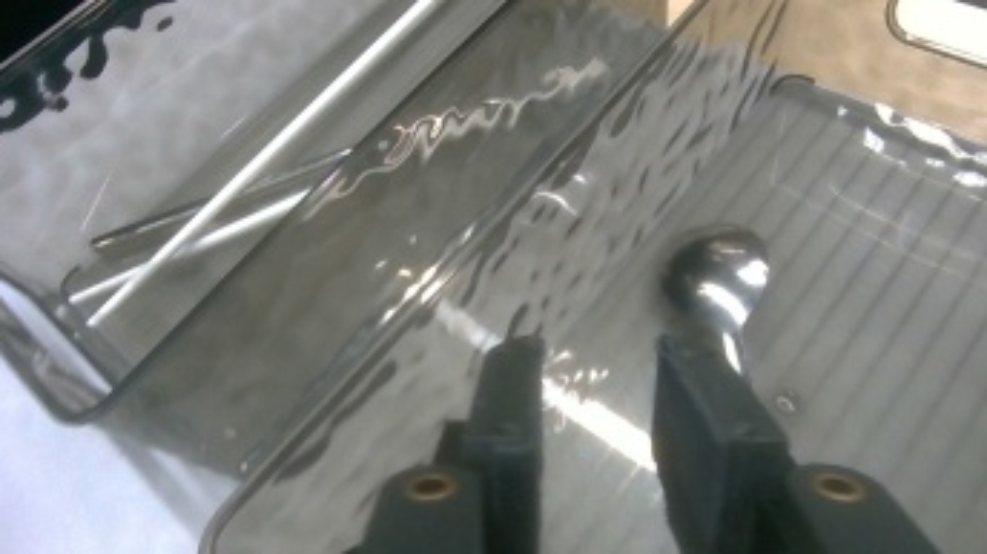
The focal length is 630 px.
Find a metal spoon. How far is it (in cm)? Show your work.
Position in the image: (715, 277)
Edge pixels: (699, 322), (765, 259)
Apparent span = √((765 − 699)² + (322 − 259)²) = 91 px
Actual span ≈ 3.1 cm
Distance from the camera = focal length × actual span / apparent span = 630 × 3.1 / 91 = 21.5 cm
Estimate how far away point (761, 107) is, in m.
0.250
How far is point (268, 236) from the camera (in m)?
0.166
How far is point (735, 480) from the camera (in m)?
0.076
